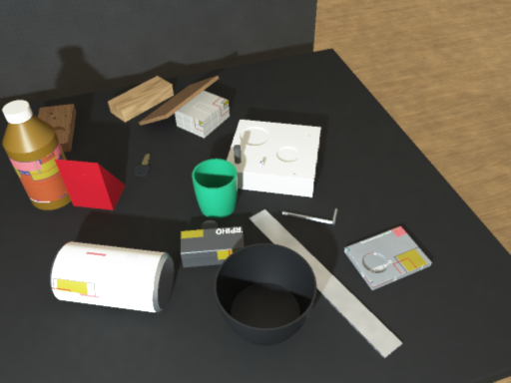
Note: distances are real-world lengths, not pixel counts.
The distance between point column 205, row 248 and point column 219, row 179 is 0.12 m.
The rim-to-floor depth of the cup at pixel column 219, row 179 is 0.06 m.
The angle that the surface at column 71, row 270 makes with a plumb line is 59°.
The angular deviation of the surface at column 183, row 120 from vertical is 1°.
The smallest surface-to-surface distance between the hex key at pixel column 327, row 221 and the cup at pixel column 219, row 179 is 0.06 m.
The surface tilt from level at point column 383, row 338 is 0°.
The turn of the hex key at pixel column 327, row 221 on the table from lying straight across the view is 15°.
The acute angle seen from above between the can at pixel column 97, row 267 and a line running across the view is 9°.
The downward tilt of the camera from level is 46°.
